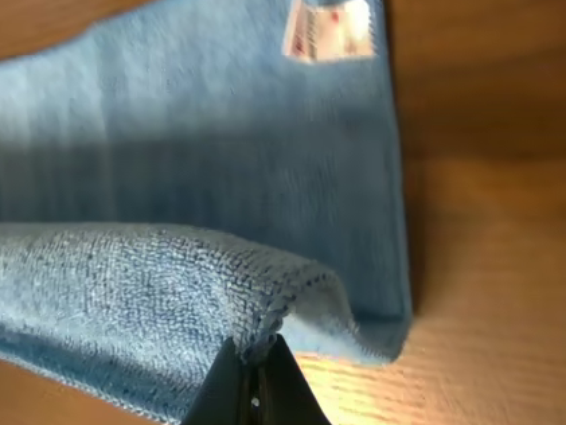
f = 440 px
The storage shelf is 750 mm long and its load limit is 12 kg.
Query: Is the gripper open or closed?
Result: The gripper is closed, pinching the fabric.
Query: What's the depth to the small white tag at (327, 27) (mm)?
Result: Somewhere near 166 mm.
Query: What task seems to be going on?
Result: Folding a blue cloth
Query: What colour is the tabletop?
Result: Brown
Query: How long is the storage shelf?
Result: 750 mm
